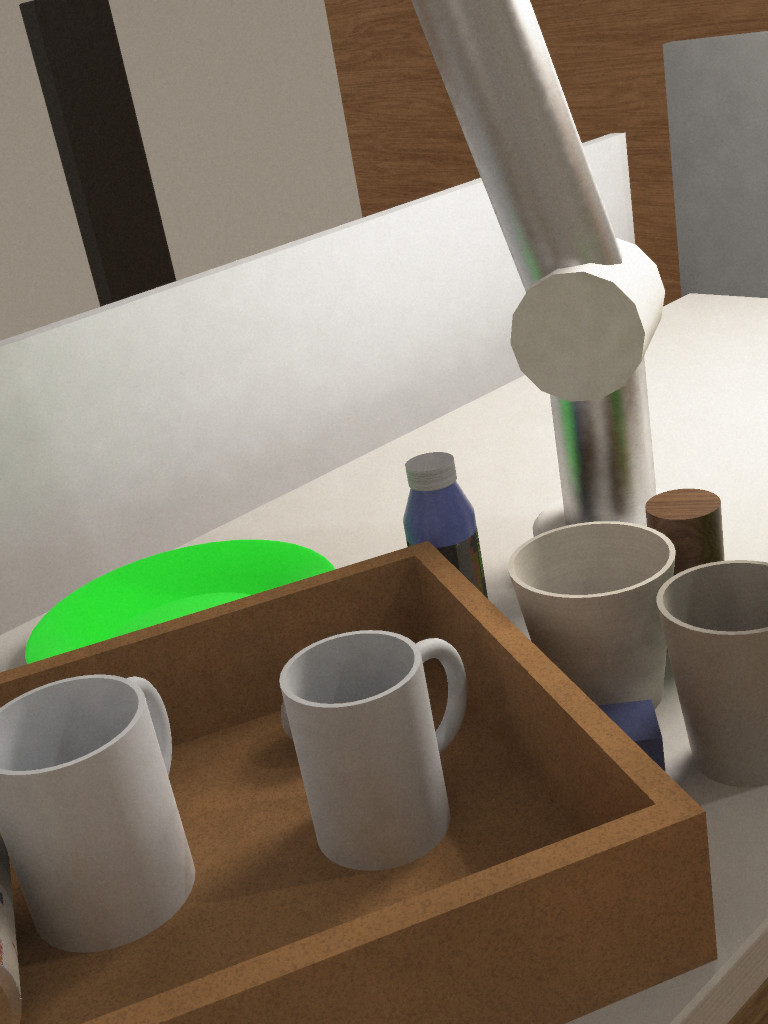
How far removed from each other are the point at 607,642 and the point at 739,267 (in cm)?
84.0

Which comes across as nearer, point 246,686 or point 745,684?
point 745,684

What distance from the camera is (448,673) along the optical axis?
622 mm

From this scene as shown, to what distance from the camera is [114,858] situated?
1.787 feet

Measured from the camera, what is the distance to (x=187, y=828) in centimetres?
63.3

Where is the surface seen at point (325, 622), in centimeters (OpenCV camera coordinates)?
(-3.4, 6.5, 71.4)

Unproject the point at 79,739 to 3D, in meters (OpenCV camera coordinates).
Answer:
(-0.151, 0.113, 0.604)

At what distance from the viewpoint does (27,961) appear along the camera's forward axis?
0.56 m

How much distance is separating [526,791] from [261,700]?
18.0 cm

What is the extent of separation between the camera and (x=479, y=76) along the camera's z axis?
69.1 centimetres

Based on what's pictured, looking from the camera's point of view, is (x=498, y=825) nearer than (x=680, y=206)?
Yes

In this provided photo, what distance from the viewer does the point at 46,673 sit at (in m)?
0.67

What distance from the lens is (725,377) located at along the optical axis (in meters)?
1.12

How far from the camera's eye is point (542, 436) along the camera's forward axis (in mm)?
1068

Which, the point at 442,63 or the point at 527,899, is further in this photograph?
the point at 442,63

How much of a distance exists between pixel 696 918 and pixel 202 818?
0.27 meters

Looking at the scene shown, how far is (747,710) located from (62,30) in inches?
136.53
